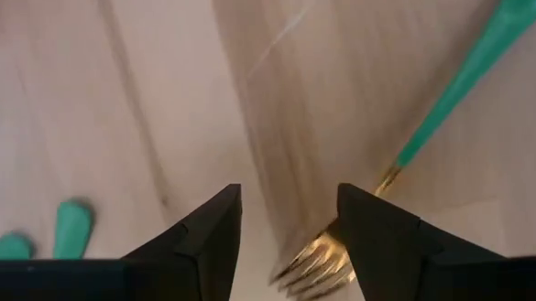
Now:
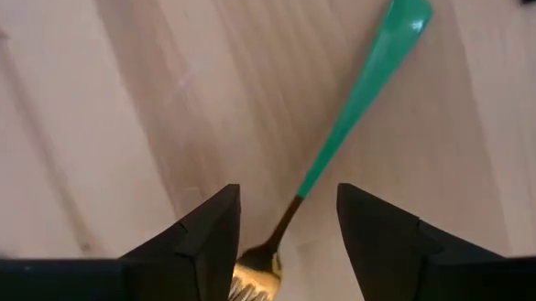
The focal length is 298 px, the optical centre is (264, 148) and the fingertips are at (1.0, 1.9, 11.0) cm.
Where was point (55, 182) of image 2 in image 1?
[146, 141]
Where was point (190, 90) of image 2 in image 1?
[286, 44]
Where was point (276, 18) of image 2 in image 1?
out of view
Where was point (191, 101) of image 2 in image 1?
[286, 56]
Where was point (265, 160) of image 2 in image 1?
[359, 124]
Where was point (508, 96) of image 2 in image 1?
out of view
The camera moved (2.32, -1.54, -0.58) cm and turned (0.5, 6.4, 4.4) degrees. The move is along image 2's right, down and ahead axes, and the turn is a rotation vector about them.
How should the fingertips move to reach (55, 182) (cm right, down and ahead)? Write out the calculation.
Match in image 1: (146, 141)
Lens distortion: small
With the camera's turn undone = (146, 141) rotated by (-0.5, -6.4, -4.4) degrees = (105, 154)
Shift in x = 105 - 55 = 50 px
Pixels from centre = 105 - 264 = -159 px
Depth = (focal length × move right - pixels from centre × move ahead) / shift = (298 × 2.32 - (-159) × (-0.58)) / 50 = (691.36 - 92.22) / 50 = 599.14 / 50 = 12.0 cm
Right of the camera = (x - centre x) × depth / focal length = (55 - 264) × 12.0 / 298 = -8.4 cm
Down from the camera = (y - centre y) × depth / focal length = (182 - 148) × 12.0 / 298 = 1.4 cm
From the fingertips = (right, down, depth) - fingertips = (-8.4, 1.4, 12.0) - (1.0, 1.9, 11.0) = (-9.4, -0.5, 1.0) cm
Between the fingers? no
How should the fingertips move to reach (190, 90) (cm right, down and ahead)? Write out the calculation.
Match in image 1: (286, 44)
Lens distortion: small
With the camera's turn undone = (286, 44) rotated by (-0.5, -6.4, -4.4) degrees = (245, 47)
Shift in x = 245 - 190 = 55 px
Pixels from centre = 245 - 264 = -19 px
Depth = (focal length × move right - pixels from centre × move ahead) / shift = (298 × 2.32 - (-19) × (-0.58)) / 55 = (691.36 - 11.02) / 55 = 680.34 / 55 = 12.4 cm
Right of the camera = (x - centre x) × depth / focal length = (190 - 264) × 12.4 / 298 = -3.1 cm
Down from the camera = (y - centre y) × depth / focal length = (90 - 148) × 12.4 / 298 = -2.4 cm
From the fingertips = (right, down, depth) - fingertips = (-3.1, -2.4, 12.4) - (1.0, 1.9, 11.0) = (-4.1, -4.3, 1.4) cm
Between the fingers? no
